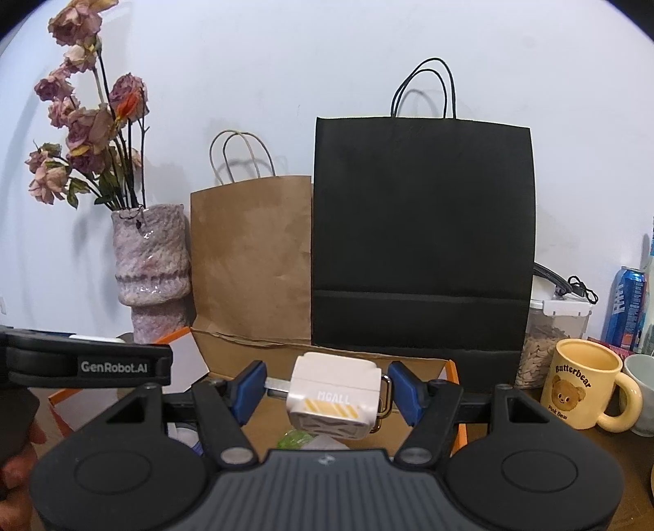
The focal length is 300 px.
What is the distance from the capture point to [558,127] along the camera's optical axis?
0.322 meters

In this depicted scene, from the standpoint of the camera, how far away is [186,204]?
18.81 inches

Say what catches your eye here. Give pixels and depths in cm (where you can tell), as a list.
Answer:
- yellow bear mug (581, 388): 22.8 cm
- box (229, 351): 37.1 cm
- blue can (626, 311)
- seed container (548, 347): 30.9 cm

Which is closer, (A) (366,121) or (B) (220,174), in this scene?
(A) (366,121)

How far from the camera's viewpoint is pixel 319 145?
314 millimetres

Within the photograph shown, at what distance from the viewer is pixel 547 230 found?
372 mm

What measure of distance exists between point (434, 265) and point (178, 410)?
29.0 centimetres

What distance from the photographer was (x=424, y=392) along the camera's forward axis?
0.099 meters

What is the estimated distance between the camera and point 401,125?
29.1 centimetres

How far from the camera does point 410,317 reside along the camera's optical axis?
1.085 feet

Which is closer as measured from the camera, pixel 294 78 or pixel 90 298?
pixel 294 78

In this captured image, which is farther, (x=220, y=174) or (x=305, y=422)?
(x=220, y=174)

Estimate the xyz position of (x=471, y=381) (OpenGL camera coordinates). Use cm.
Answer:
(17.4, -10.4, -32.9)

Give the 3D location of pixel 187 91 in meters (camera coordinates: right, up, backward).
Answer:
(-0.260, 0.380, -0.426)

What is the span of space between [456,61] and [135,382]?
21.50 inches

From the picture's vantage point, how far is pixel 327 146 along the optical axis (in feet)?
1.024

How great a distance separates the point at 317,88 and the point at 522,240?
1.190 ft

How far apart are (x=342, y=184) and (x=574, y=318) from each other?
334 mm
